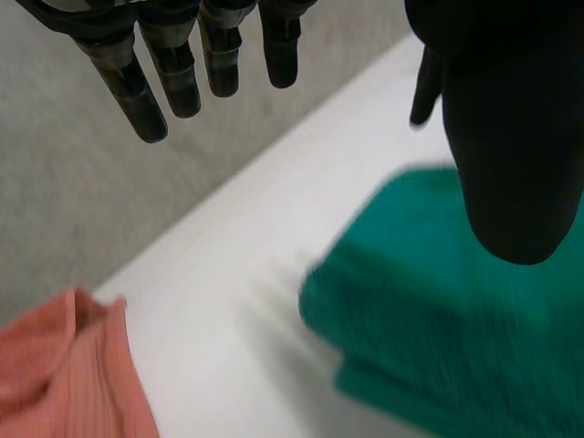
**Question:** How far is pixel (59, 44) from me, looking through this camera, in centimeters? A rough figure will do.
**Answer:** Close to 54 cm.

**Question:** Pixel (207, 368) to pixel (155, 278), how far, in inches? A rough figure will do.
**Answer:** Close to 10 in.

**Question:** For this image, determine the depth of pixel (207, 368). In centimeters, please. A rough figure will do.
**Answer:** 31 cm from the camera.

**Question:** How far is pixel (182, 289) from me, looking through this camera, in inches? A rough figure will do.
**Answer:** 18 in from the camera.

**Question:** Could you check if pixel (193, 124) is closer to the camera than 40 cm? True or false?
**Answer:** False.

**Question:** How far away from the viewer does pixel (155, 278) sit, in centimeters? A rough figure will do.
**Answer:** That's 53 cm.

